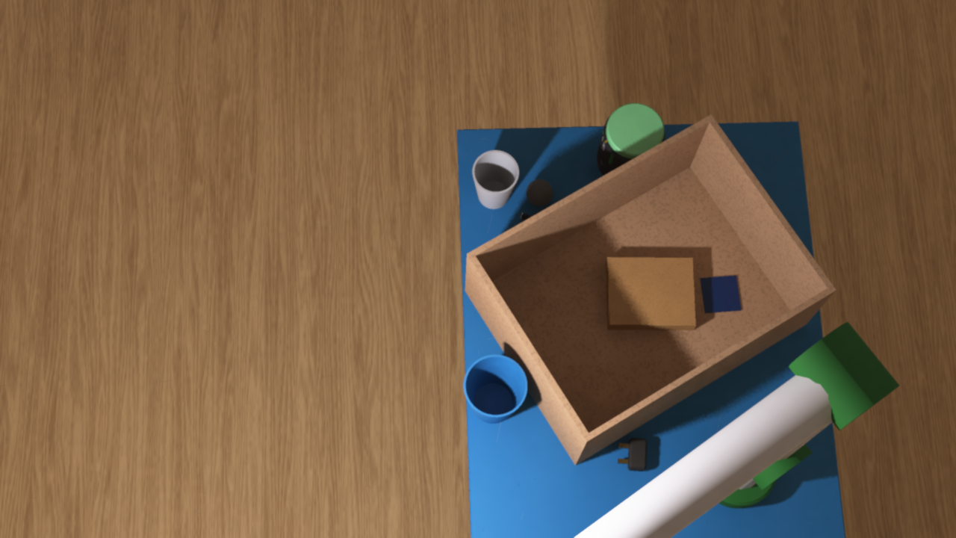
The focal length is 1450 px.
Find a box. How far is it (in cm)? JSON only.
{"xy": [650, 294], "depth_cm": 208.5}
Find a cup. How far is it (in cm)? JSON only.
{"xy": [495, 388], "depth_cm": 206.4}
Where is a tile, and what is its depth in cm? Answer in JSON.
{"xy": [720, 294], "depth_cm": 211.4}
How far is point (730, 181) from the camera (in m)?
2.063
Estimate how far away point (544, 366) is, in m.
1.904
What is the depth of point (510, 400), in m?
2.059
